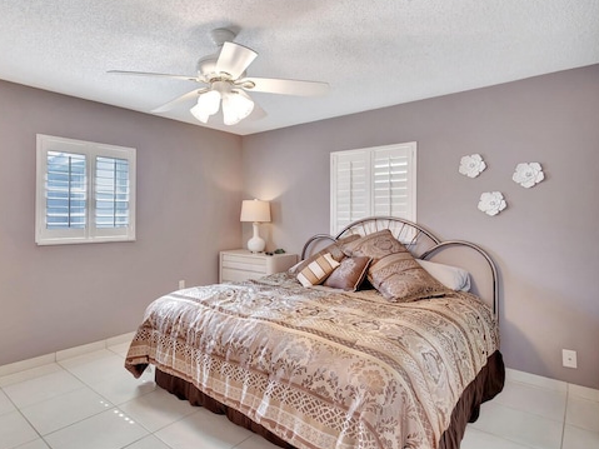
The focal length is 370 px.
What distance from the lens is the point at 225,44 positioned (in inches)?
73.8

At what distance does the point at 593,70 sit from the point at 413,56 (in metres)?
1.41

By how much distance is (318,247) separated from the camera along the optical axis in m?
4.45

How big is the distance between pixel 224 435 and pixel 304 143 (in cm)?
330

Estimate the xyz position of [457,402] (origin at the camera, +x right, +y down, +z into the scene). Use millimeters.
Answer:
(852, 974, 2139)

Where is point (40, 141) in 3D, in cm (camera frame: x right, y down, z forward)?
(-237, -76, 312)

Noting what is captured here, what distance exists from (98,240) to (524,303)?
3.93 m

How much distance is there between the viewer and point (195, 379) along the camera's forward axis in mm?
2388

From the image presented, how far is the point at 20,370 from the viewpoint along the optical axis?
3033 mm

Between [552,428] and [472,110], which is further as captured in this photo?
[472,110]

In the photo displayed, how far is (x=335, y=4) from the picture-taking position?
6.62 feet

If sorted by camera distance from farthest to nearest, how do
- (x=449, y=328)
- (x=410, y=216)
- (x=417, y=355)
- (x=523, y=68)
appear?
(x=410, y=216) → (x=523, y=68) → (x=449, y=328) → (x=417, y=355)

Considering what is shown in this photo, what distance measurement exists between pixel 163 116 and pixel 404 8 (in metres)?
2.99

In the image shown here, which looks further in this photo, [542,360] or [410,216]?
[410,216]

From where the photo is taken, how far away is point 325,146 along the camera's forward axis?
4.39 m

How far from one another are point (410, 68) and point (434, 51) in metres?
0.28

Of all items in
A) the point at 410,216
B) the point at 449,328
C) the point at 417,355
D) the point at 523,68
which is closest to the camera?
the point at 417,355

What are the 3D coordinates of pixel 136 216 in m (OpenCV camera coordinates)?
(-1.80, -0.08, 3.89)

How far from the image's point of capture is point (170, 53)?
2.51m

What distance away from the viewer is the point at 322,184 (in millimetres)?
4413

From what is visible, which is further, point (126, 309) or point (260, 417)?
point (126, 309)

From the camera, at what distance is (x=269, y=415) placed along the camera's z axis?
6.40 ft

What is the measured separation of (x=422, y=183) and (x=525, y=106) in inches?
39.9
